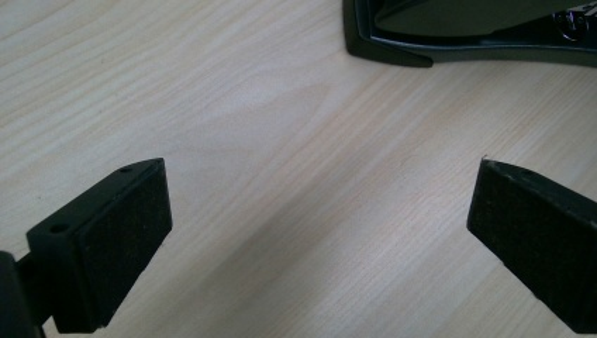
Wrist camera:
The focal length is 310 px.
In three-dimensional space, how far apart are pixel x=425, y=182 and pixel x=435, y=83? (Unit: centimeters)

~6.0 centimeters

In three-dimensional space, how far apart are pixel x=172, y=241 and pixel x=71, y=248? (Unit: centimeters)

~9.2 centimeters

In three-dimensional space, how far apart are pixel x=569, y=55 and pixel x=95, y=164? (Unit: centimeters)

~27.3 centimeters

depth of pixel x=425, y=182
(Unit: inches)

~6.5 inches

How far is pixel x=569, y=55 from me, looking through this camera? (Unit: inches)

~7.3 inches

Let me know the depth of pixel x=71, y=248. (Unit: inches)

~2.1 inches

